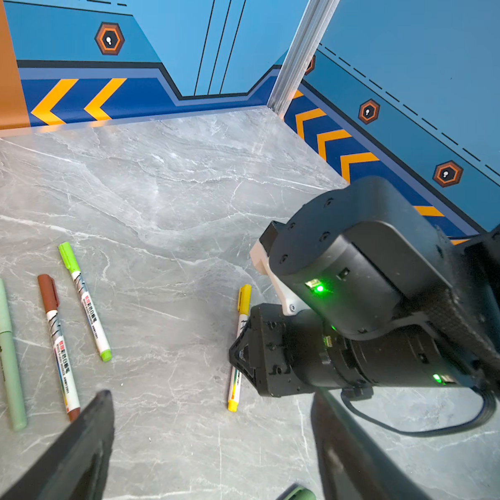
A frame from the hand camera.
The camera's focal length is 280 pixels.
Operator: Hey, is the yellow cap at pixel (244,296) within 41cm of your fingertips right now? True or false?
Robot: True.
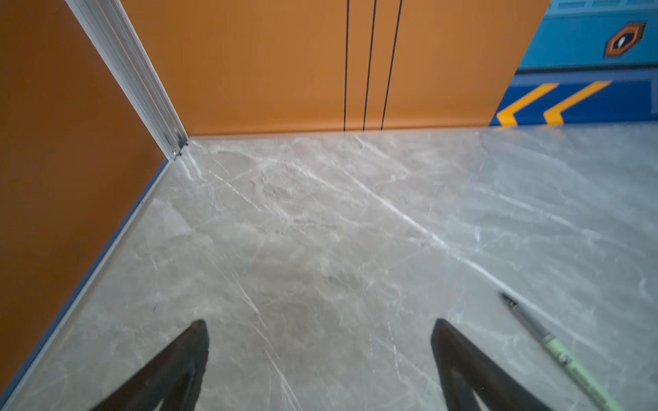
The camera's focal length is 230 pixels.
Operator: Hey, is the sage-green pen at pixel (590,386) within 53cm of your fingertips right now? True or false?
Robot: True.
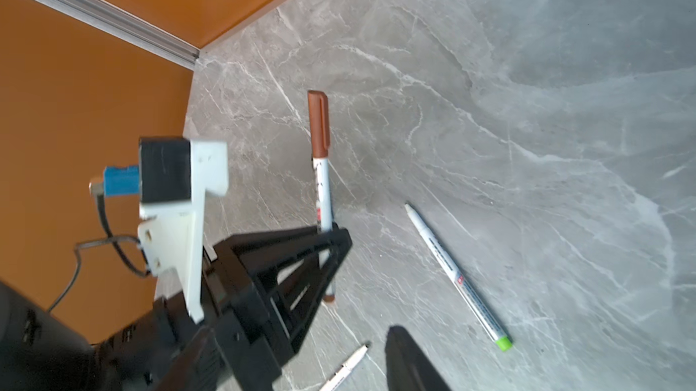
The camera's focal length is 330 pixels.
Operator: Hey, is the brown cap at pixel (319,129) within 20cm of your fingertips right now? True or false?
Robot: True.
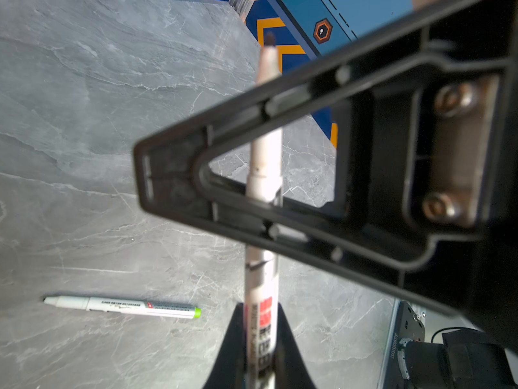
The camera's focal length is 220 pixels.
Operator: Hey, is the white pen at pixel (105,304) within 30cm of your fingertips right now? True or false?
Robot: True.
